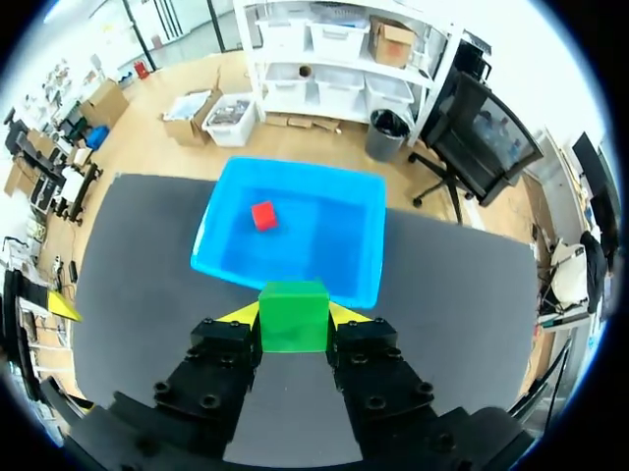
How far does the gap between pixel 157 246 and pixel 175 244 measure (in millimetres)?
42

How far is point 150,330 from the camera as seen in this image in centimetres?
25.1

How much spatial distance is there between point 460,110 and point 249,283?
3.333ft

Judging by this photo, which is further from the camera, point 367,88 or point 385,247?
point 367,88

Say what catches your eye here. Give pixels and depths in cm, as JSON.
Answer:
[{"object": "green cube", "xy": [293, 320], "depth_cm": 9.2}]

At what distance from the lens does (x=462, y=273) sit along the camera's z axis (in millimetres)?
273

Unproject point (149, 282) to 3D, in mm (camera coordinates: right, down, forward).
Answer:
(-265, 93, 282)

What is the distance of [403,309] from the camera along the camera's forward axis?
261 mm

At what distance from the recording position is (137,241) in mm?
308

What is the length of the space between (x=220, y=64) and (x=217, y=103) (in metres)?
1.369

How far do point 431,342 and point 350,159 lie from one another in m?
1.194

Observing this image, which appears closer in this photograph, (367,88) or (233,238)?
(233,238)

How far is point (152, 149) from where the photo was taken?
4.431 ft

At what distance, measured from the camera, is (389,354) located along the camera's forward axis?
2.58 inches

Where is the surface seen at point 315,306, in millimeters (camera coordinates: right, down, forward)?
(6, 37, 93)

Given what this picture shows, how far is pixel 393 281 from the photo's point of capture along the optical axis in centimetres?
27.8

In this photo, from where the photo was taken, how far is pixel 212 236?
0.266 meters

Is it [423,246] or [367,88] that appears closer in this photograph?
[423,246]
